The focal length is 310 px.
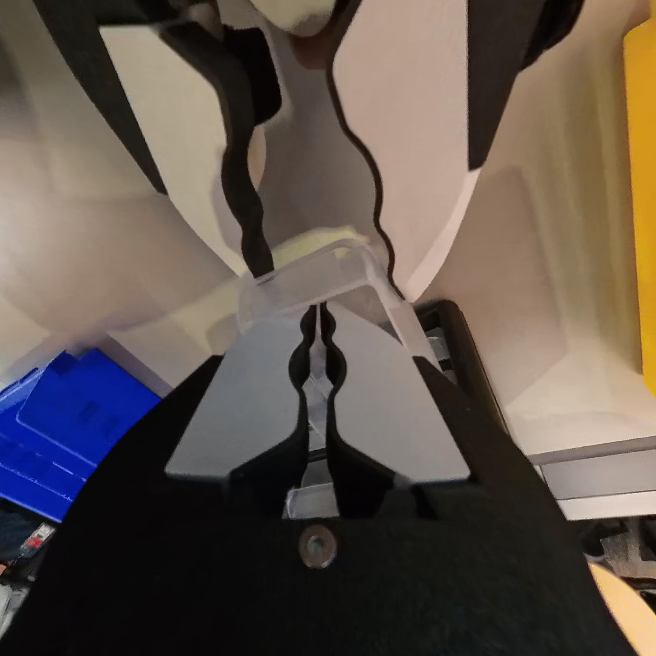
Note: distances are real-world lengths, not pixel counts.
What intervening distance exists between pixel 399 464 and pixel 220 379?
51mm

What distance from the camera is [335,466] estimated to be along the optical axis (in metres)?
0.07

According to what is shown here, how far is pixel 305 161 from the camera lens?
8.12 inches

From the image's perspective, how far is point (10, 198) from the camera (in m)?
0.24

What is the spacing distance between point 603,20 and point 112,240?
338mm

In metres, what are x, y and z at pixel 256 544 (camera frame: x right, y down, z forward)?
(-0.011, 0.034, 0.049)

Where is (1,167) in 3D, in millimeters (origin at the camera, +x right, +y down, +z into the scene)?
(-245, -120, 229)

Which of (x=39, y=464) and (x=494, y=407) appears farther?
(x=39, y=464)

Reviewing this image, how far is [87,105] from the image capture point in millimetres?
199

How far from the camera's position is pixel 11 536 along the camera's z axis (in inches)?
54.97

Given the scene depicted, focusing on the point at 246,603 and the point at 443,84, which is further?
the point at 443,84

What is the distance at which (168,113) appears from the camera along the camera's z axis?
0.08 meters

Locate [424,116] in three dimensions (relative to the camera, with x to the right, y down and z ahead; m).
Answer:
(0.021, -0.046, 0.070)

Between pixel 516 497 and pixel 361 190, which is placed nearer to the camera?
pixel 516 497

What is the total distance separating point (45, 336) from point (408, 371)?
0.42 m

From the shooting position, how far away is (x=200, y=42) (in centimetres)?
7.4

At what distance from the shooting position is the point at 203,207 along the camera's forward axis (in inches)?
3.94

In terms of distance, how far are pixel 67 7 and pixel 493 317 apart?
0.28 meters

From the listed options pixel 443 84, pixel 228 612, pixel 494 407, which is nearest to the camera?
pixel 228 612

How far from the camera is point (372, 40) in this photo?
6.2 cm

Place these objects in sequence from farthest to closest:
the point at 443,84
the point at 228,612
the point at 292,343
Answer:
the point at 292,343 > the point at 443,84 > the point at 228,612

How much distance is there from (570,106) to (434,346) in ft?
0.51

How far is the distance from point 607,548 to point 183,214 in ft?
9.48
